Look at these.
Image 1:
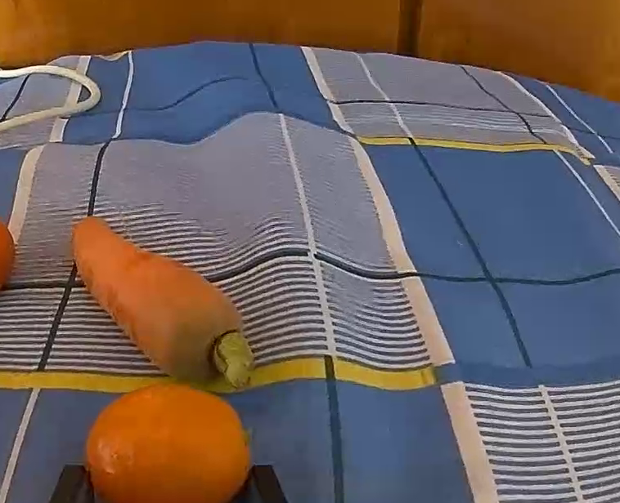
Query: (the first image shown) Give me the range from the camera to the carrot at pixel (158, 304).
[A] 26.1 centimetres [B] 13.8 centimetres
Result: B
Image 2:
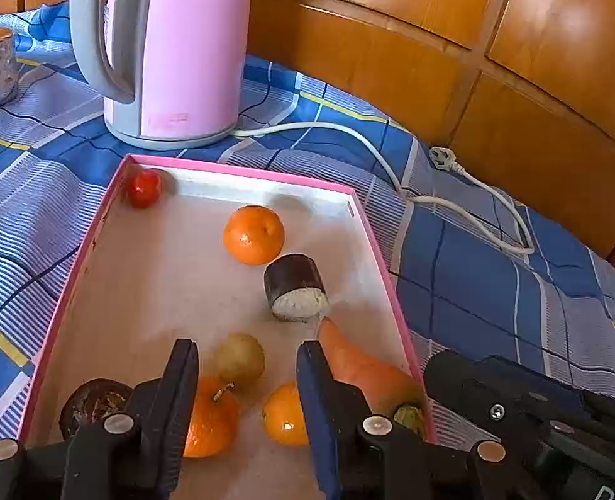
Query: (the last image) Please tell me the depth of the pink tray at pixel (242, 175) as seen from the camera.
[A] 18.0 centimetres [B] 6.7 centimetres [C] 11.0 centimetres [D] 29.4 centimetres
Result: D
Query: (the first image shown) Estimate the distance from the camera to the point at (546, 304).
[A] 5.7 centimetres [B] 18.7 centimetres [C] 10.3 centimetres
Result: B
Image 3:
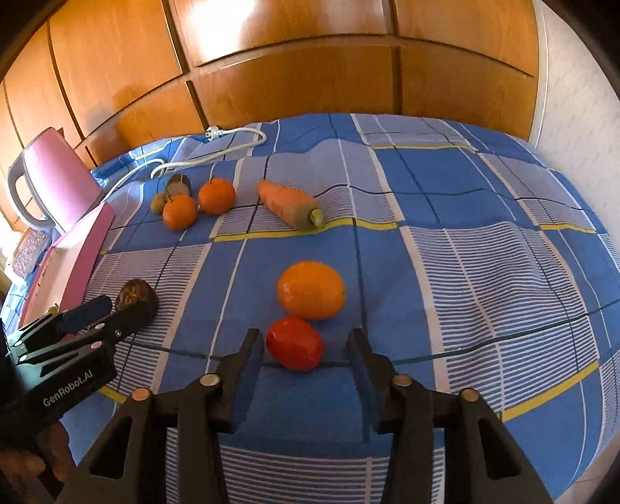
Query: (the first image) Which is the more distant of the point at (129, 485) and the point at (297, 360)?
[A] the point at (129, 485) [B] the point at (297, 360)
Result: B
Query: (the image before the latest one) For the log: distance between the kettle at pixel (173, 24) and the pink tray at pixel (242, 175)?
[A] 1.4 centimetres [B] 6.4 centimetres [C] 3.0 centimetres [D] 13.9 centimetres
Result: D
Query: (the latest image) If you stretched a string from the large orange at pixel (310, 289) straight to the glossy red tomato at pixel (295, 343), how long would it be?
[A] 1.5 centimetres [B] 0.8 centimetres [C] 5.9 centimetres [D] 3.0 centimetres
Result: D
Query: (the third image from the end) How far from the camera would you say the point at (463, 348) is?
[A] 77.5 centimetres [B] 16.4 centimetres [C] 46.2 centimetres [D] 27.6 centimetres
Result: B
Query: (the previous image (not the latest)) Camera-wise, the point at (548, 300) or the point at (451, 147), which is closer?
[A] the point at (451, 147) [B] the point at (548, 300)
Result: B
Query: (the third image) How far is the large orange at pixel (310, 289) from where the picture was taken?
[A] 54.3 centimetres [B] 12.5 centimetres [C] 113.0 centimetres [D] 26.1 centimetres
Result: B
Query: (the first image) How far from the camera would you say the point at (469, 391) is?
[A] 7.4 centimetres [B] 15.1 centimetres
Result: B
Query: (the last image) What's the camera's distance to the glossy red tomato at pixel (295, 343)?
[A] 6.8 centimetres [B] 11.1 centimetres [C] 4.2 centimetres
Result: B
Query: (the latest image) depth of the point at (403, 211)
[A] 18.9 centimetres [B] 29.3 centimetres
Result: A
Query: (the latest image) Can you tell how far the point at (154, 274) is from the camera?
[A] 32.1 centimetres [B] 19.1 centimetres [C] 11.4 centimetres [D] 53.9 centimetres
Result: B
